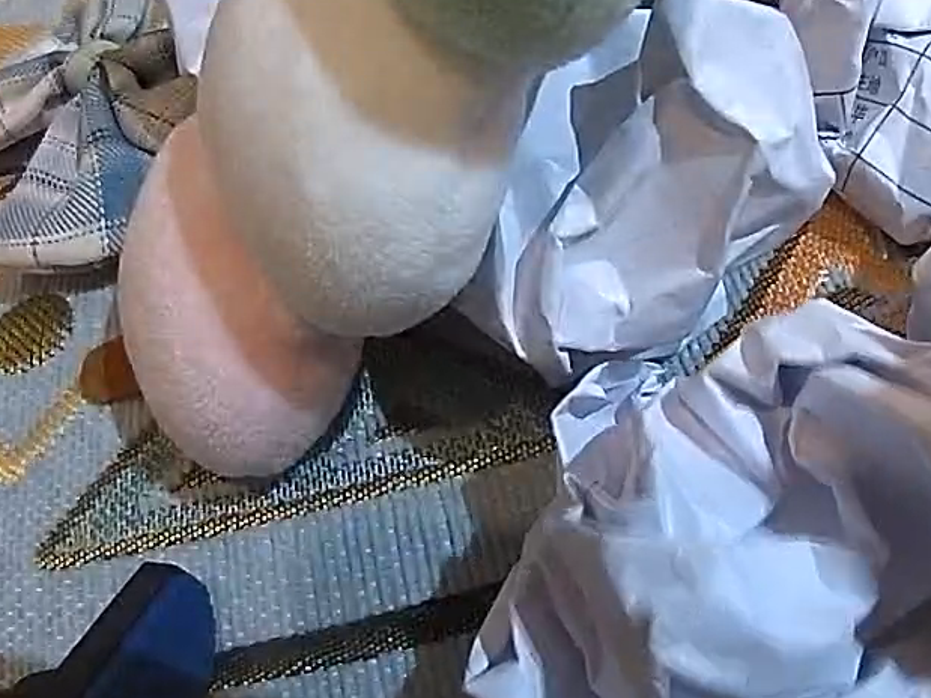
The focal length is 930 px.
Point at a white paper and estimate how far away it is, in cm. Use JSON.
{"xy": [667, 157], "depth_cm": 9.6}
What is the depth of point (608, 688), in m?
0.08
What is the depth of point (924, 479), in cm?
7.2
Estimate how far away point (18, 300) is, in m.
0.14
